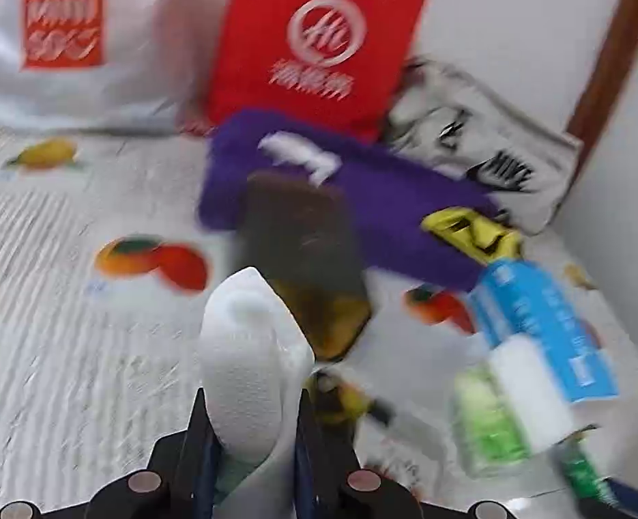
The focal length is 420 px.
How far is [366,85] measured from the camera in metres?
0.496

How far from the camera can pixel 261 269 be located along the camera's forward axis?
0.224m

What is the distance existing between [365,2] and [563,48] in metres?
0.489

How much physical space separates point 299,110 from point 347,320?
0.339 m

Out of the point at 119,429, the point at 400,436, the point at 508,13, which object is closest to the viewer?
the point at 119,429

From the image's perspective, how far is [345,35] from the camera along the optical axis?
17.59 inches

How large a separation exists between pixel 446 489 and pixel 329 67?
448 millimetres

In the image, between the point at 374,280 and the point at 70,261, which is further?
the point at 374,280

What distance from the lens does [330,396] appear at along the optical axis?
0.810ft

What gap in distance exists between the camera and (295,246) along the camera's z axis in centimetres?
24.9

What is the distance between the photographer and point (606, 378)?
0.288 m

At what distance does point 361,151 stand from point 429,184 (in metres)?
0.104

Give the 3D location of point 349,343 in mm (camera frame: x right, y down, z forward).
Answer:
(20, 52, 261)

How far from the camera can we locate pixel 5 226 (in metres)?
0.252

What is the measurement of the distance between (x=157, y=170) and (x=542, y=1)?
2.341 feet

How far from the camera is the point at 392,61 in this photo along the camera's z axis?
1.579 feet

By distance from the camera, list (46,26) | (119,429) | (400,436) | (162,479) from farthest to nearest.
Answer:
(46,26), (400,436), (119,429), (162,479)

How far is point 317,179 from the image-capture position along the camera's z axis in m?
0.454

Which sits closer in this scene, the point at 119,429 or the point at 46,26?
the point at 119,429

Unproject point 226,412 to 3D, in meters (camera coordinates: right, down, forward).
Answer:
(-0.021, 0.036, 0.091)

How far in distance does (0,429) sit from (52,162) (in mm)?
271

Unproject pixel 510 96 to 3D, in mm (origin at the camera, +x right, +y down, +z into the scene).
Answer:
(370, -307, 692)
